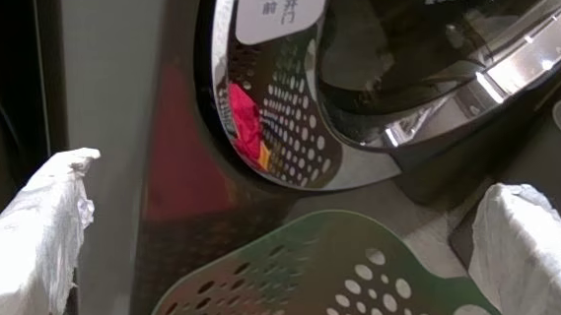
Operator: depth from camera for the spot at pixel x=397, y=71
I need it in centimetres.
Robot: 56.6 cm.
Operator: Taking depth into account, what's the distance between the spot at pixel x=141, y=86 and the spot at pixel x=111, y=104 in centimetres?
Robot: 2.2 cm.
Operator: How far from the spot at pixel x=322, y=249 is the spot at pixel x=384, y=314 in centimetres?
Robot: 8.7 cm.
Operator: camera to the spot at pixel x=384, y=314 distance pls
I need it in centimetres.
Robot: 62.5 cm.
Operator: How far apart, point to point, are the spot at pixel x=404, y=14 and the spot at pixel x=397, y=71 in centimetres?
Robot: 7.8 cm.
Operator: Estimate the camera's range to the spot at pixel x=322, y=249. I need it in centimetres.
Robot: 64.7 cm.
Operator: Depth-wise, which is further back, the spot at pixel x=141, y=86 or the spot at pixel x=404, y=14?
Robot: The spot at pixel x=404, y=14.
